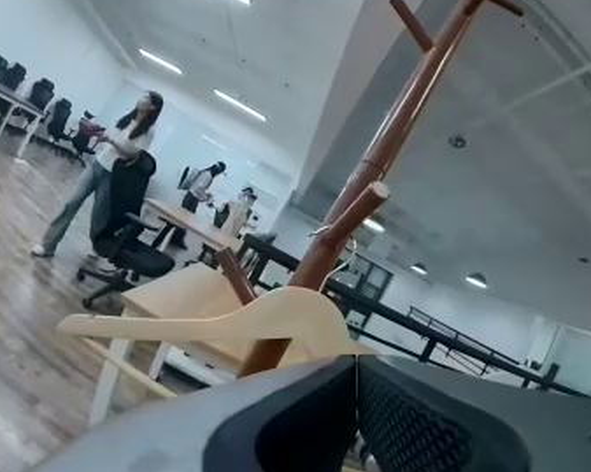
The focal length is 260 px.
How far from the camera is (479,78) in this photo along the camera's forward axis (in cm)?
192.3

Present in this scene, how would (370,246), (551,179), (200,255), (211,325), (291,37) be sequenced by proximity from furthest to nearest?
(370,246) → (200,255) → (291,37) → (551,179) → (211,325)

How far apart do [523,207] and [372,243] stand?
3.08 m

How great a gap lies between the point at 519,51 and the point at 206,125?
5747 millimetres

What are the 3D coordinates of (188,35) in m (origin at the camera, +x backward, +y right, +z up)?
(-4.437, -2.260, 3.851)

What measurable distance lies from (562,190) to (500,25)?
7.505 feet

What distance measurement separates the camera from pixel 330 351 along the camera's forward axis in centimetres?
23.4

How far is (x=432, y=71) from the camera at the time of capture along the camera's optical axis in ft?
0.86

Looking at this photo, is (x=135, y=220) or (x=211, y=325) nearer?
(x=211, y=325)

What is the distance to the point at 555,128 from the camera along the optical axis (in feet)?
5.70

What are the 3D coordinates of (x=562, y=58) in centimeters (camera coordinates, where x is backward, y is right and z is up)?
(-117.7, 202.7, 143.3)

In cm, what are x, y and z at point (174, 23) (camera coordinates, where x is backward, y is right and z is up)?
(-420.3, -250.5, 398.9)

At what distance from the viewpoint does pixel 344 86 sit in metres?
1.64

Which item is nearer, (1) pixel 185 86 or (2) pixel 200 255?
(2) pixel 200 255

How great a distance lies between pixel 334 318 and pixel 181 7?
18.497ft

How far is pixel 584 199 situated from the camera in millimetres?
2076

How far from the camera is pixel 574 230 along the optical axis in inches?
102.93

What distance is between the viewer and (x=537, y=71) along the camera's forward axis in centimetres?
143.4

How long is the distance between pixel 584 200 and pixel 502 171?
46.63 inches

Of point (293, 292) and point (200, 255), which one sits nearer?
point (293, 292)

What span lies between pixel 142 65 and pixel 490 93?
23.651ft

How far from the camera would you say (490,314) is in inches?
182.24

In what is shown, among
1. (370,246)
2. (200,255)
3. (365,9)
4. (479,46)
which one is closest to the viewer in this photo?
(365,9)
